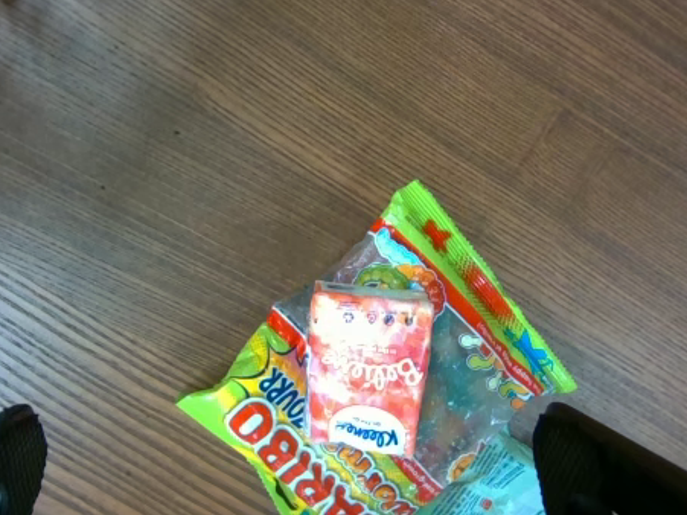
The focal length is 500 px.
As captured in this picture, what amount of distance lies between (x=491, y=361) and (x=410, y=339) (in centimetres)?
5.9

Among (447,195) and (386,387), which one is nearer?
(386,387)

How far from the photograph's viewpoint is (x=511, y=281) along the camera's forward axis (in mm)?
279

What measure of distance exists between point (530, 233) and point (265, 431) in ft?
0.570

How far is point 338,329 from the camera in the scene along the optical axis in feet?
0.695

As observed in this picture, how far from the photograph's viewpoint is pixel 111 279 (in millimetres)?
242

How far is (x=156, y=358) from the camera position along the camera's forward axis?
0.827ft

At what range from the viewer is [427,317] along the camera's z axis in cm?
21.0

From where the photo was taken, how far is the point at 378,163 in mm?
257

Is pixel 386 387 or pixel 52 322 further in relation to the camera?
pixel 52 322

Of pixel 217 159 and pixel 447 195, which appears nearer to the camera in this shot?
pixel 217 159

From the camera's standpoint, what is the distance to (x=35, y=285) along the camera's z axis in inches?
9.30

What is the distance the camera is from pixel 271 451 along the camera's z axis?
0.241 m

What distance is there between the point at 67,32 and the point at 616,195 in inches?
11.56

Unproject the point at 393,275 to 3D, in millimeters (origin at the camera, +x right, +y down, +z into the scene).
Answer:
(23, 8, 235)

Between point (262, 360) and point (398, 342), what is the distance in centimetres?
7.2

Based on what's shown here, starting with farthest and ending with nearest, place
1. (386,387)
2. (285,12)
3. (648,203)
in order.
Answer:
(648,203), (285,12), (386,387)

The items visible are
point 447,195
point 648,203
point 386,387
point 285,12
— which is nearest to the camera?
point 386,387

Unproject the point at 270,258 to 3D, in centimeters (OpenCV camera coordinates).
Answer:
(-3.8, 0.0, 25.4)

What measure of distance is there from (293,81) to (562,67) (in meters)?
0.140

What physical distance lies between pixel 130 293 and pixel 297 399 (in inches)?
3.98

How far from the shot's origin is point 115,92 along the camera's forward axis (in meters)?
0.229

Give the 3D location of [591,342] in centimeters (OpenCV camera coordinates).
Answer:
(13.9, 4.8, 29.3)
